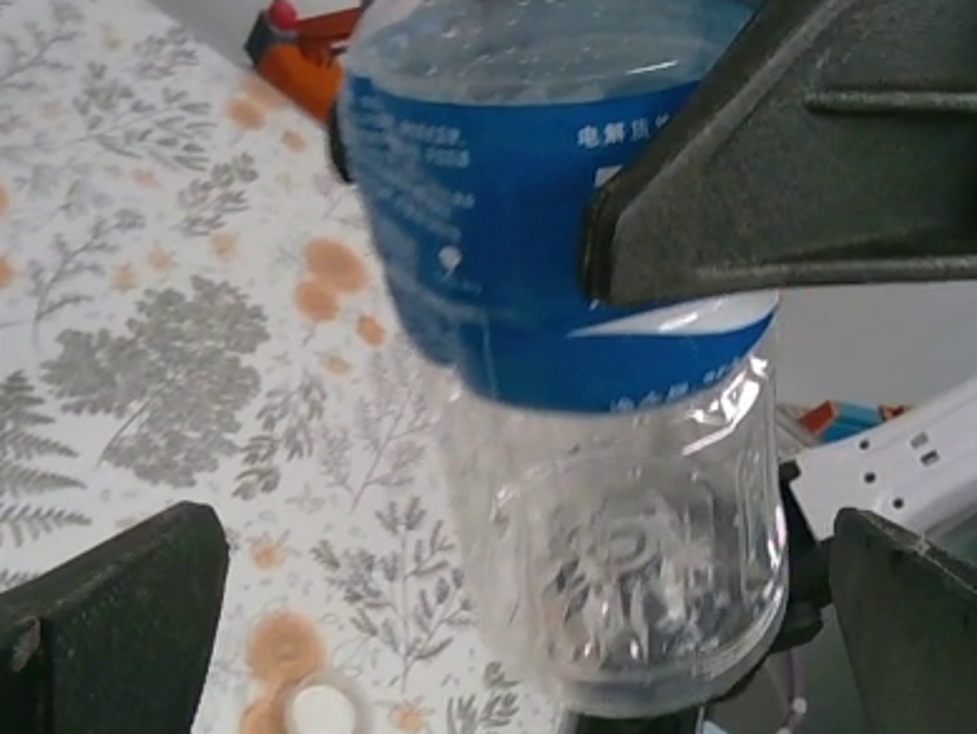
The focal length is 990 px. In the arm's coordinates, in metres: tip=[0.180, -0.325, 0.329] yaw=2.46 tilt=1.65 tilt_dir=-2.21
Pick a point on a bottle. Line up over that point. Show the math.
Bottle: at (551, 250)
Spot straight below the gripper: (523, 525)
Error right in the picture ≈ -0.020 m (measured in the arm's xy plane; from this camera angle, the point appears right of the landing spot)
Error up in the picture ≈ 0.008 m
Picture right, in the arm's axes = (cos(yaw), sin(yaw)) = (cos(2.46), sin(2.46)) = (-0.777, 0.630)
Picture up, in the arm's axes = (-sin(yaw), cos(yaw)) = (-0.630, -0.777)
Move = error right · picture right + error up · picture up = -0.020 · (-0.777, 0.630) + 0.008 · (-0.630, -0.777) = (0.010, -0.019) m
Goal = tip + move = (0.180, -0.325) + (0.010, -0.019) = (0.190, -0.344) m
Length of the move = √(0.010² + (-0.019)²) = 0.021 m
Lined up before the move (within 0.02 m)? 0.021 ≥ 0.02, so no
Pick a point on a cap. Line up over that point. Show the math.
Cap: at (320, 720)
Spot straight below the gripper: (523, 525)
Error right in the picture ≈ 0.069 m (measured in the arm's xy plane; from this camera angle, the point appears left of the landing spot)
Error up in the picture ≈ 0.126 m (measured in the arm's xy plane; from this camera angle, the point appears below the landing spot)
Picture right, in the arm's axes = (cos(yaw), sin(yaw)) = (cos(2.46), sin(2.46)) = (-0.777, 0.630)
Picture up, in the arm's axes = (-sin(yaw), cos(yaw)) = (-0.630, -0.777)
Move = error right · picture right + error up · picture up = 0.069 · (-0.777, 0.630) + 0.126 · (-0.630, -0.777) = (-0.133, -0.054) m
Goal = tip + move = (0.180, -0.325) + (-0.133, -0.054) = (0.047, -0.379) m
Length of the move = √((-0.133)² + (-0.054)²) = 0.144 m
Lined up before the move (within 0.02 m)? 0.144 ≥ 0.02, so no
